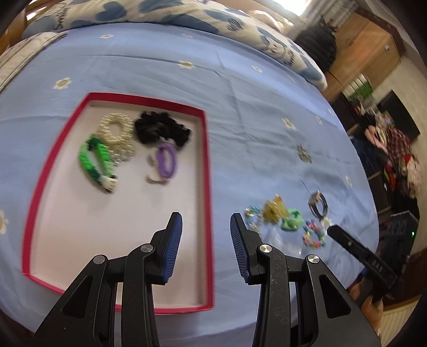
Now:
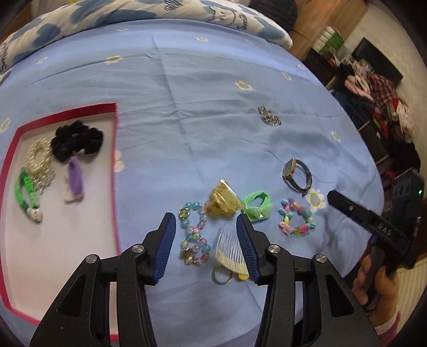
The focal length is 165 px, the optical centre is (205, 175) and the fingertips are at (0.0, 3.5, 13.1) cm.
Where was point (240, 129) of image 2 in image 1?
[285, 160]
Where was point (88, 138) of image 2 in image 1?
[182, 133]
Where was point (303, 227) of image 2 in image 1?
[317, 243]
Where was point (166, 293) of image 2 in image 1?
[230, 271]
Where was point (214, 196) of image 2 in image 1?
[271, 205]
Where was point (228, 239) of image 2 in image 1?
[272, 238]
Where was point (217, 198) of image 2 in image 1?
[274, 207]
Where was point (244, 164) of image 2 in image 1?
[286, 187]
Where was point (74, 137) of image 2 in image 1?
[162, 126]
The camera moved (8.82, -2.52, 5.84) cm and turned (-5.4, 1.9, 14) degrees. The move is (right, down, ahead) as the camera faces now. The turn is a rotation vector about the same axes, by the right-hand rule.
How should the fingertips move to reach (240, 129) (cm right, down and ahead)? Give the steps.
Same point in image 1: (285, 160)
Lens distortion: too large to triangulate
Estimated depth ~ 27.3 cm
Right of the camera ~ 6.0 cm
Down from the camera ~ -8.0 cm
From the fingertips = (right, down, depth) - fingertips = (6.0, -8.0, 27.3) - (0.0, 3.5, 13.1) = (6.0, -11.5, 14.2) cm
Would the fingertips close on that exact spot? no
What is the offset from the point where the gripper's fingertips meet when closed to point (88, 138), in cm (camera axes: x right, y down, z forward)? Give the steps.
Same point in image 1: (182, 133)
Lens distortion: too large to triangulate
Estimated depth ~ 16.4 cm
Right of the camera ~ -14.6 cm
Down from the camera ~ -4.6 cm
From the fingertips = (right, down, depth) - fingertips = (-14.6, -4.6, 16.4) - (0.0, 3.5, 13.1) = (-14.6, -8.1, 3.3) cm
Would the fingertips close on that exact spot? no
